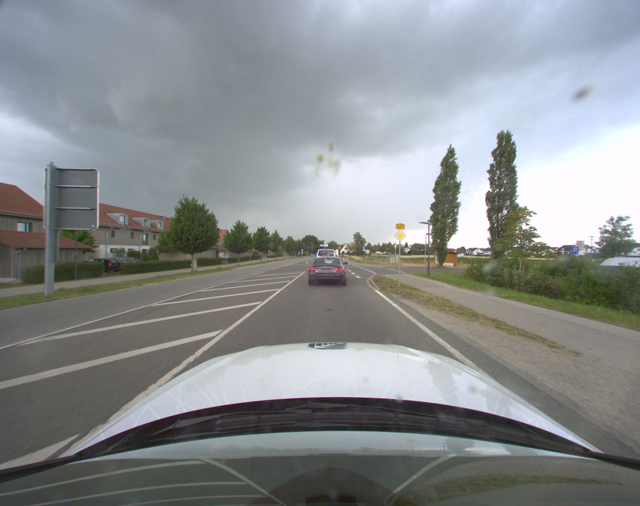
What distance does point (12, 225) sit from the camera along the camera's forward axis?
87.2 ft

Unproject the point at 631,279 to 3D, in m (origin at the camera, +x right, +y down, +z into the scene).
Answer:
(11.77, 1.06, 9.17)

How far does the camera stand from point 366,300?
7.65 metres

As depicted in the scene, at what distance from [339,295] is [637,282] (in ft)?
33.0

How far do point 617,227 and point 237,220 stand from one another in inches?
1979

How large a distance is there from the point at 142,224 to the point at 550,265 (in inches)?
2325

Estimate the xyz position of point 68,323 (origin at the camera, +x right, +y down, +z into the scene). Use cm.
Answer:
(-580, 160, 543)

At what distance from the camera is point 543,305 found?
795cm

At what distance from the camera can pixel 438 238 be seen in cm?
3062

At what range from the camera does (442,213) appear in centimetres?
3043

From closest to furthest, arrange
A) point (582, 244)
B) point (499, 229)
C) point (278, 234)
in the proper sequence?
point (582, 244)
point (499, 229)
point (278, 234)

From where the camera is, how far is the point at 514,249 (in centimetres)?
1458

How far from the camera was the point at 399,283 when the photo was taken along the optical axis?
12401mm

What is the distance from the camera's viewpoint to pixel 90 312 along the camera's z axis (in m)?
6.58

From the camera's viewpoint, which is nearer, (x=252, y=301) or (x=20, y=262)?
(x=252, y=301)

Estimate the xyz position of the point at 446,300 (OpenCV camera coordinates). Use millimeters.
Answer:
(4111, 1634, 8078)

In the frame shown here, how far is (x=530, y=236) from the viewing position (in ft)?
49.3

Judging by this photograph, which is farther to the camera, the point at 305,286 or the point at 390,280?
the point at 390,280

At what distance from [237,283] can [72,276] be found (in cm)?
1560

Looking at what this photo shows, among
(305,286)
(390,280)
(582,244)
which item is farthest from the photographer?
(582,244)

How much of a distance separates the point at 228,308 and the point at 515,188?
34.5m

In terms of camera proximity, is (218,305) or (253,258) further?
(253,258)

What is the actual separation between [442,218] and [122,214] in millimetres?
50513
